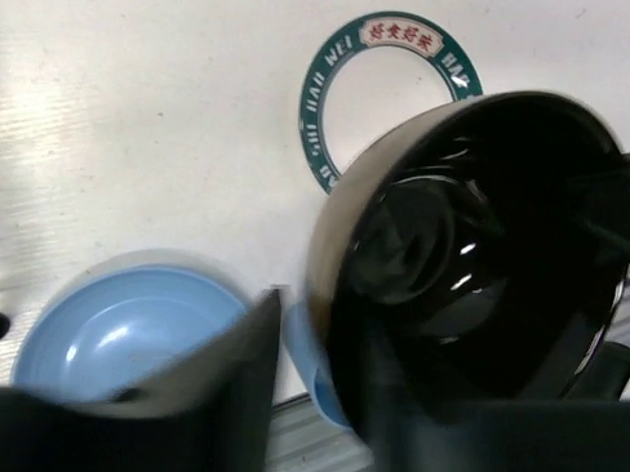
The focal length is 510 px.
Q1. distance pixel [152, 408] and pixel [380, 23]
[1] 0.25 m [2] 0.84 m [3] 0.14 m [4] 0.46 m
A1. 4

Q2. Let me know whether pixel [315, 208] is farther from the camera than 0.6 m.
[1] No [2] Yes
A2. 1

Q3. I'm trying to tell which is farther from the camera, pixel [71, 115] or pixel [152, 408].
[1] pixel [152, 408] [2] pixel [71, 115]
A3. 2

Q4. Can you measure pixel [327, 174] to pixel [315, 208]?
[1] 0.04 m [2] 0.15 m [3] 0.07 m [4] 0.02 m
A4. 1

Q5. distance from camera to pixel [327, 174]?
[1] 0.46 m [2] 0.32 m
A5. 1

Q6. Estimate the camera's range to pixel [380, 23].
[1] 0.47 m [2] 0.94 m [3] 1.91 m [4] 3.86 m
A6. 1

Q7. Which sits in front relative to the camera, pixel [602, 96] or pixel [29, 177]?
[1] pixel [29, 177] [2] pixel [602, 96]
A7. 1

